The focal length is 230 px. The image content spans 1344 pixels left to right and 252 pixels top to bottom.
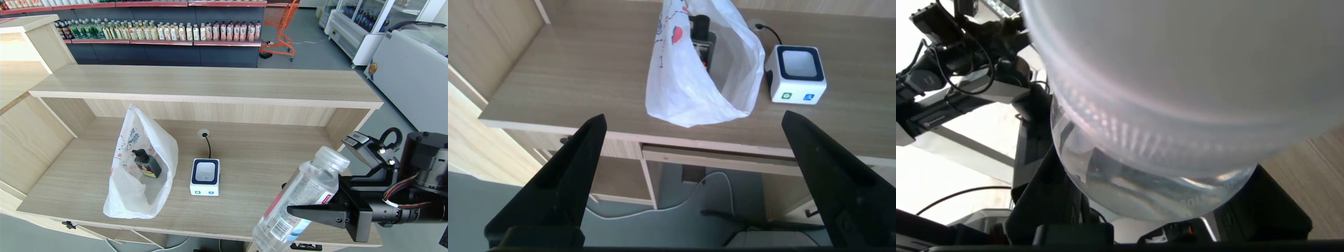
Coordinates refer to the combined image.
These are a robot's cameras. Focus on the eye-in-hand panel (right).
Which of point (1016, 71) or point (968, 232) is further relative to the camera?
point (1016, 71)

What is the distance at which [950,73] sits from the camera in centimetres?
42.8

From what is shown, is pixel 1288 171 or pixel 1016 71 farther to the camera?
pixel 1016 71

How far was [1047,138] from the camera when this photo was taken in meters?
0.521

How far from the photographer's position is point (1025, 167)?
490 mm

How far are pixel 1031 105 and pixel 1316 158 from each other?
21.00 inches

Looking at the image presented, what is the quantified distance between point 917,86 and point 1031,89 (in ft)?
0.668

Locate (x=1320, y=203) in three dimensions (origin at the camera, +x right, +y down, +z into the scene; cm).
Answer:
(25.4, 10.2, 29.0)

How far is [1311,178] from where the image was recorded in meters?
0.308

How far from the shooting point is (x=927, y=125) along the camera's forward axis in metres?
0.477

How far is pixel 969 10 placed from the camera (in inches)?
15.57

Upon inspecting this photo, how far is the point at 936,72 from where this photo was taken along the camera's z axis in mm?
421

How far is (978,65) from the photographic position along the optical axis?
17.39 inches

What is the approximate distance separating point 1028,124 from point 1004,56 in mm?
173

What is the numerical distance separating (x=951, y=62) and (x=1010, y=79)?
0.335ft

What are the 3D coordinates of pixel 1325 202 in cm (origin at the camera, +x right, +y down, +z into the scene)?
(25.8, 10.0, 28.8)

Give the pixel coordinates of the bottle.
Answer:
(1161, 104)
